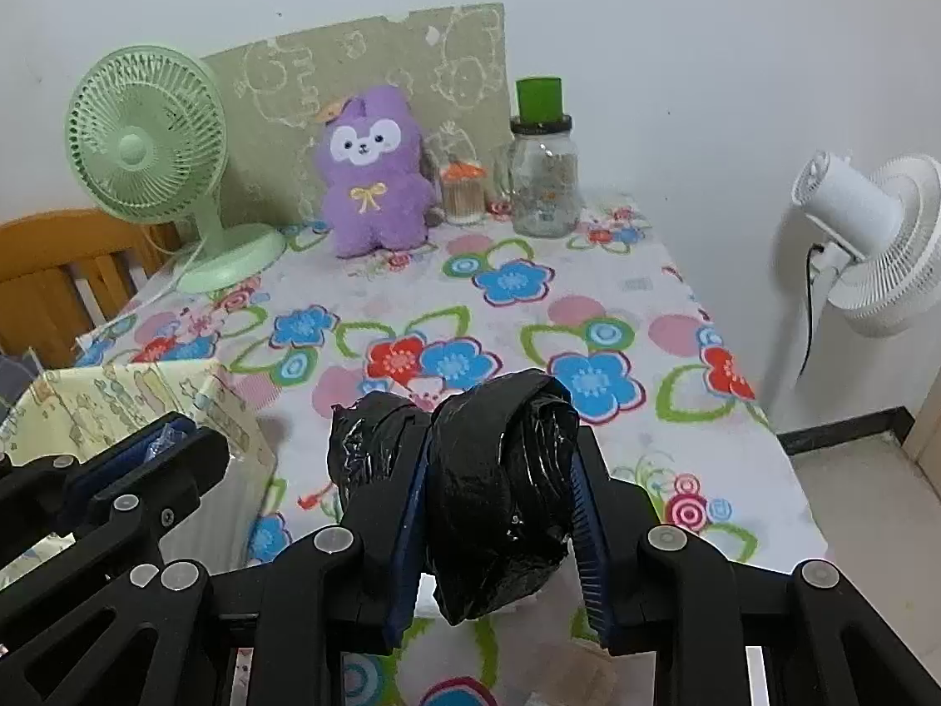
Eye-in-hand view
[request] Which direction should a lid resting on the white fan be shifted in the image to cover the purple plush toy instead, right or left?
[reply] left
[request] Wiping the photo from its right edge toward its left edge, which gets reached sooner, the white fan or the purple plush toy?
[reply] the white fan
